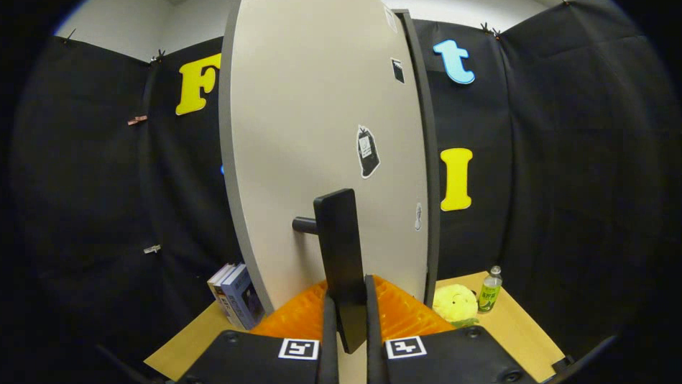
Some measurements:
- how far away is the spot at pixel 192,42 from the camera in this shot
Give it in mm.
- 764 mm.
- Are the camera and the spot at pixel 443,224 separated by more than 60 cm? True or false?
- True.
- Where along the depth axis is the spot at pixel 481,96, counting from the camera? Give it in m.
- 0.807 m.
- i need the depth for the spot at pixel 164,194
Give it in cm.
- 85.4 cm.
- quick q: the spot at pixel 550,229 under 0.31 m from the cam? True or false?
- False.
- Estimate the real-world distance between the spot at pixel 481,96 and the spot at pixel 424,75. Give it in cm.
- 68.6 cm.
